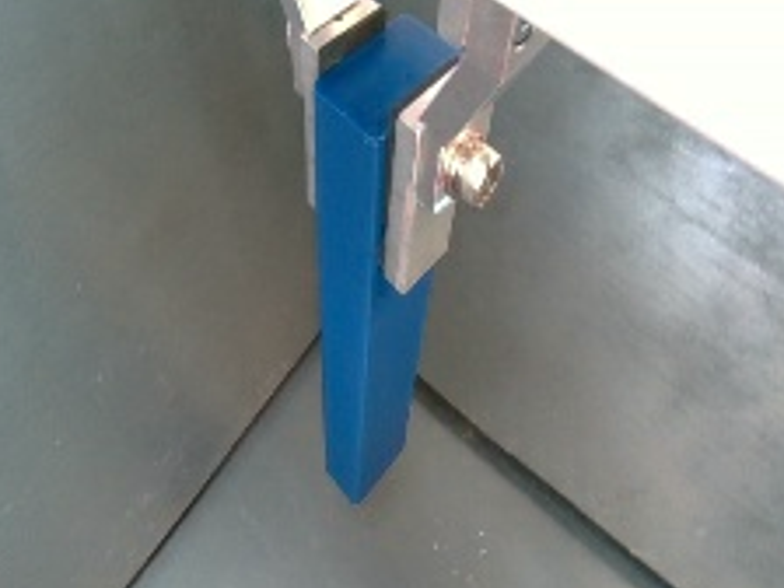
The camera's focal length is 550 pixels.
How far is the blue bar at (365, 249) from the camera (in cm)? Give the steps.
Physical size ~ 15.3 cm
Opposite edges: (338, 482), (392, 23)
Size in pixels = sqrt((392 - 338)**2 + (482 - 23)**2) = 462 px
Distance = focal length * physical size / size in pixels = 550 * 15.3 / 462 = 18.2 cm
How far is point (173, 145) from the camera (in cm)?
28.2
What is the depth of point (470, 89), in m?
0.109
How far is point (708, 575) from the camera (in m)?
0.259
